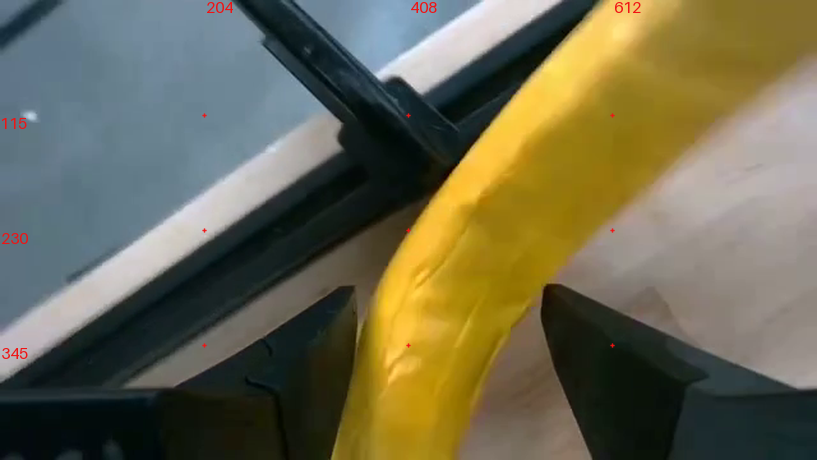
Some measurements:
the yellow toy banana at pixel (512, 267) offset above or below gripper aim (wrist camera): 1.3 cm up
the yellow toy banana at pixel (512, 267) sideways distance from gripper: 1.2 cm right
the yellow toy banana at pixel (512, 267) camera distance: 9.6 cm
